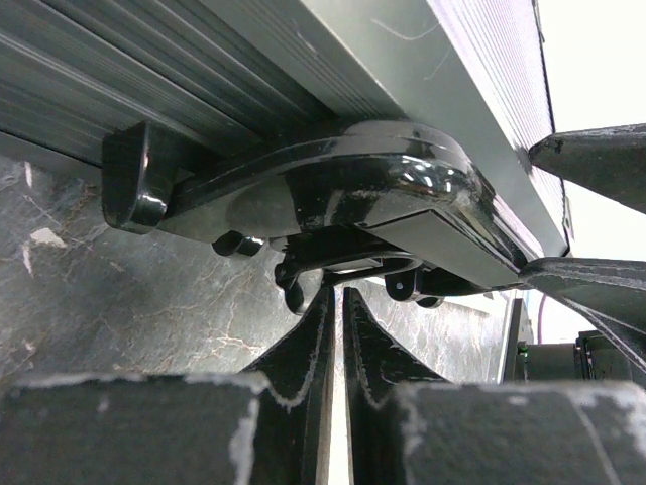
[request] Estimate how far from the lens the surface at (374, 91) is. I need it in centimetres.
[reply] 7.3cm.
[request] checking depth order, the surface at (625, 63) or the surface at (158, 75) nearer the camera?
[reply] The surface at (158, 75).
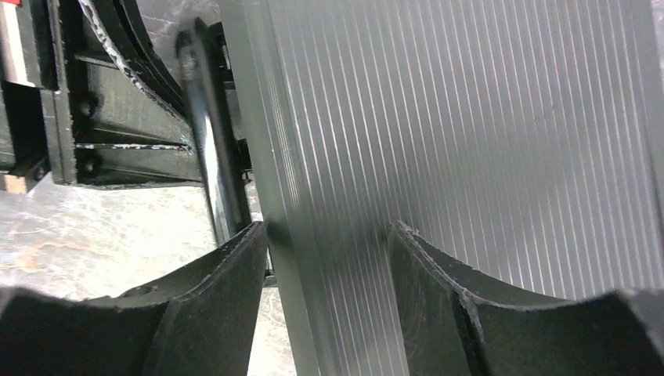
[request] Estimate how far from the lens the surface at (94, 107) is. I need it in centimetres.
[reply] 15.4cm.
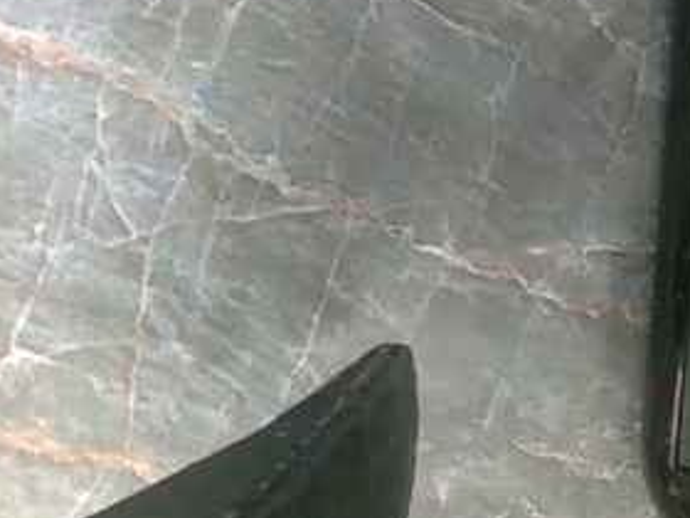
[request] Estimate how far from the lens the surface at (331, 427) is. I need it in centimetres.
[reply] 11.3cm.
